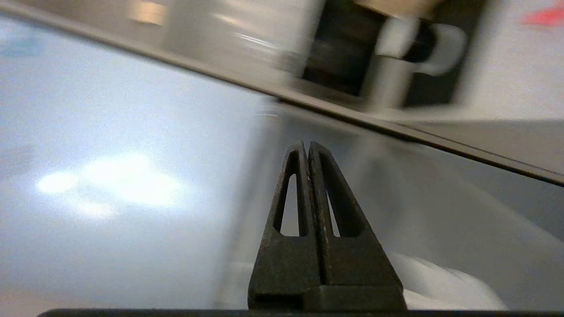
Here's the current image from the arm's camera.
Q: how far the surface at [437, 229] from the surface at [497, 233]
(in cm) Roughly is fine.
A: 18 cm
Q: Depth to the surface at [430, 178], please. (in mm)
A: 728 mm
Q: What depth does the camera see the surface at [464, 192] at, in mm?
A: 739 mm
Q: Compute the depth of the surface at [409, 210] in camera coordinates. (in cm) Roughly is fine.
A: 73 cm
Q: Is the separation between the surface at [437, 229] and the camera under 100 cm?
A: Yes
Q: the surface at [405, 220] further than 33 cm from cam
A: Yes
